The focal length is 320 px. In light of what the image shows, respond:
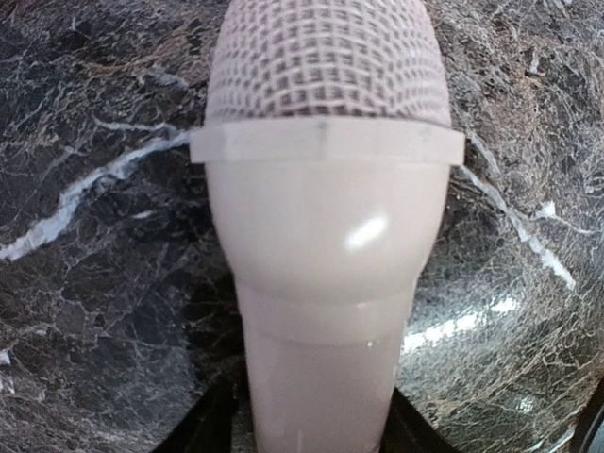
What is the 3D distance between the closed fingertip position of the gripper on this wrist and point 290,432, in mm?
27

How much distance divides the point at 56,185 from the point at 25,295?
0.140ft

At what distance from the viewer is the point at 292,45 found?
0.168ft

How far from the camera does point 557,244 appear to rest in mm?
98

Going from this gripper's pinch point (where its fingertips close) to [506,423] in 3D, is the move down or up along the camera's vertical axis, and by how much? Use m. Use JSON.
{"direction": "down", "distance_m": 0.038}

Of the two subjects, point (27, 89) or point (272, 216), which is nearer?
point (272, 216)

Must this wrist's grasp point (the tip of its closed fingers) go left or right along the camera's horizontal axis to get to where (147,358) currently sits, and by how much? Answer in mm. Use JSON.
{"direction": "left", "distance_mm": 50}

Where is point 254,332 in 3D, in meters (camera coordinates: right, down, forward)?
(-0.008, 0.021, 0.063)

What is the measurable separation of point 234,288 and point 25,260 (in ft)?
0.244

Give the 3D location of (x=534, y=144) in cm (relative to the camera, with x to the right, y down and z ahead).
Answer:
(8.6, -3.0, 9.1)

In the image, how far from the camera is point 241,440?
0.099 m

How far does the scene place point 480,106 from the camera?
8.8 centimetres

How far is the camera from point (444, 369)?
0.330 ft

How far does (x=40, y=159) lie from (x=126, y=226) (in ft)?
0.128

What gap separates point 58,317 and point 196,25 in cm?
10.3

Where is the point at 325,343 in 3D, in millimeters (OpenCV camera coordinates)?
(6, 22, 58)

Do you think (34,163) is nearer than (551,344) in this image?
Yes

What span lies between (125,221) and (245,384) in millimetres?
63

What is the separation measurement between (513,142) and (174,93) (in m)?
0.109

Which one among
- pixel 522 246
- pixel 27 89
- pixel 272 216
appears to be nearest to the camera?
pixel 272 216

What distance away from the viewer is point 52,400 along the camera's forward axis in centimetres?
9.1

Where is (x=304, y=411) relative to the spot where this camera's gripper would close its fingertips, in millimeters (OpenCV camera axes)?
(0, -14, -29)

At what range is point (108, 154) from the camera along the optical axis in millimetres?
81

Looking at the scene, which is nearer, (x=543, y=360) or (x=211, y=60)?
(x=211, y=60)

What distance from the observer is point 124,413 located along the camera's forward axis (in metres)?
0.094

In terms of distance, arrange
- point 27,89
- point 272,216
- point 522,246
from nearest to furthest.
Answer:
point 272,216, point 27,89, point 522,246

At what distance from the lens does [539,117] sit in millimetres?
90
